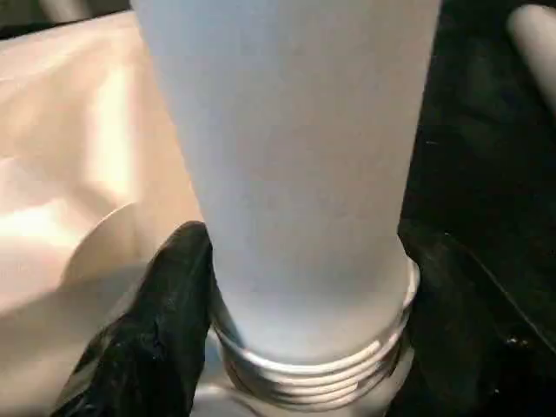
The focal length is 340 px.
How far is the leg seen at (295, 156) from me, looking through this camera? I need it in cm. About 5 cm from the camera.
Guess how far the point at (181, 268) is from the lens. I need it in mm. Depth: 74 mm.
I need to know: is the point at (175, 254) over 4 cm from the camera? yes
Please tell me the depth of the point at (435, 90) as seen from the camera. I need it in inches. Around 8 in.
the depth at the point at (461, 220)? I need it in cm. 14 cm.
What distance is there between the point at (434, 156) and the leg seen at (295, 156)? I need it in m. Looks like 0.15 m.
